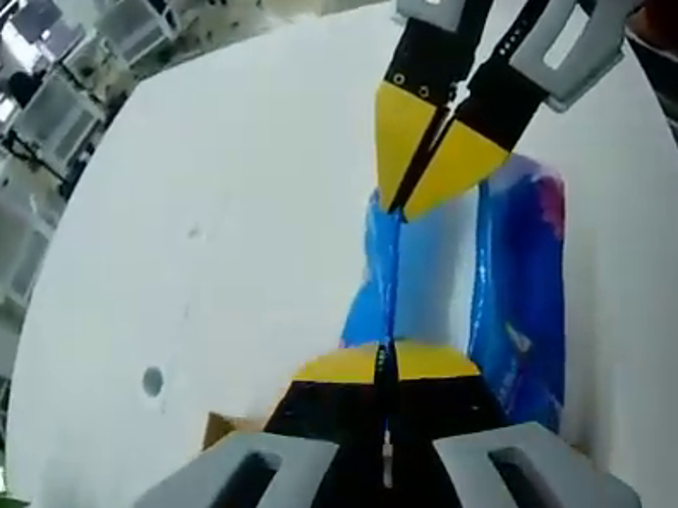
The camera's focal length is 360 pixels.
### Say the depth of pixel column 131, row 290. No need to be exact.
49 centimeters

### 35 centimeters: is pixel column 375, row 294 farther than that from the camera?
no

### How far would I have to move to get from pixel column 131, row 290 to pixel column 375, row 294 in a straight line? No need to be exact.
49 centimeters

### What's the camera depth reading for pixel column 86, row 133? No need to be exact.
196 centimeters

### Depth-wise, how much farther is pixel column 148, row 254 than pixel column 668, row 342? No need to be exact.
30 centimeters

### Compute the norm of the vector from pixel column 532, row 318 to pixel column 86, row 133. No need to be exact.
270 centimeters

### How far away does pixel column 532, row 318 sit from the point where this was shot? No need to be exact.
13 centimeters

### From where this photo was taken, how far away is pixel column 163, row 237? No need to be exact.
51 centimeters

